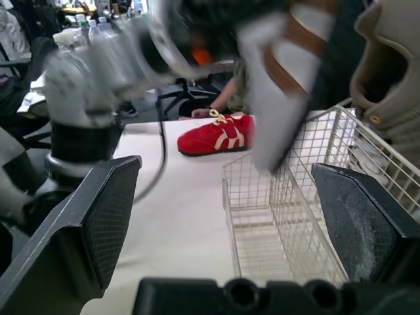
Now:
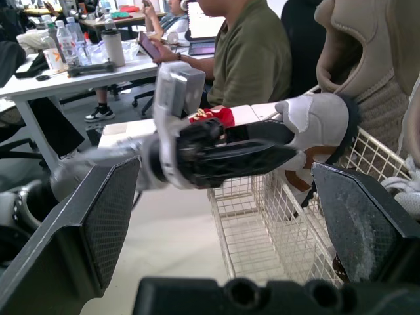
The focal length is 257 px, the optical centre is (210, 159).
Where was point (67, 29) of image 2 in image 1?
[98, 28]
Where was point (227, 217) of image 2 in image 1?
[240, 227]
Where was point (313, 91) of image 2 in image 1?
[343, 105]
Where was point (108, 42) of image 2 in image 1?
hidden
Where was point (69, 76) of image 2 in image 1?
hidden
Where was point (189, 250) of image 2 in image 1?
[199, 259]
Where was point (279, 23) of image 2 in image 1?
hidden
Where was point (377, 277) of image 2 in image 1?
on the gripper
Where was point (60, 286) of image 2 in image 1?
on the gripper
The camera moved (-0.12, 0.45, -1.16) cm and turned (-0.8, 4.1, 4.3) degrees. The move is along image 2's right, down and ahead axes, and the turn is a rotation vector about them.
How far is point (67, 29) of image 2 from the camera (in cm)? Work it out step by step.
In image 1: (98, 28)
Lens distortion: small
Without the rotation = (98, 28) rotated by (0.8, -4.1, -4.3) degrees = (64, 28)
Disparity in x = 64 − 67 = -3 px, too small to triangulate
Depth ≈ 103.7 cm
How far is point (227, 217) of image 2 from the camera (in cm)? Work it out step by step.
In image 1: (240, 227)
Lens distortion: small
Without the rotation = (240, 227) rotated by (0.8, -4.1, -4.3) degrees = (226, 221)
Disparity in y = 221 − 217 = 4 px, too small to triangulate
Depth ≈ 37.7 cm
